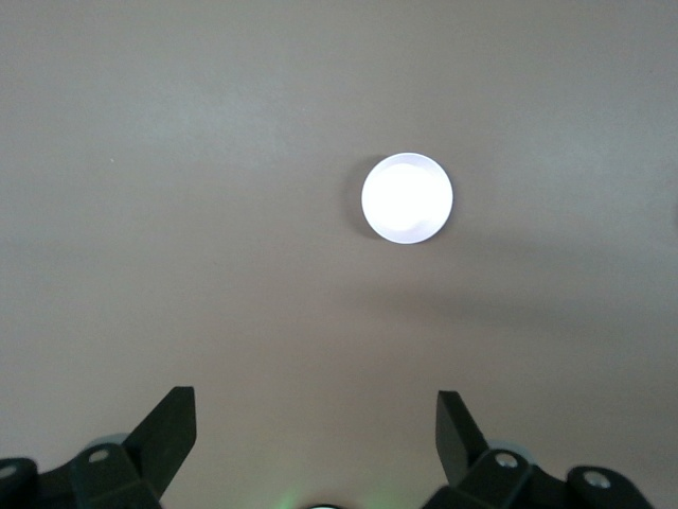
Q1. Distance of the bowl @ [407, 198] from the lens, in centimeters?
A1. 57.4 cm

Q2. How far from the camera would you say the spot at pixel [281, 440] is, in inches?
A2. 26.4 in

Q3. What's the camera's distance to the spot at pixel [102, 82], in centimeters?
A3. 57.3 cm

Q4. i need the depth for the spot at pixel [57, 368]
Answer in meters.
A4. 0.662 m

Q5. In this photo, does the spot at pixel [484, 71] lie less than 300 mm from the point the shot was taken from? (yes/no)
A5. no

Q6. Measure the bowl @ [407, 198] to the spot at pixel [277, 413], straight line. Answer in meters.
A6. 0.396 m

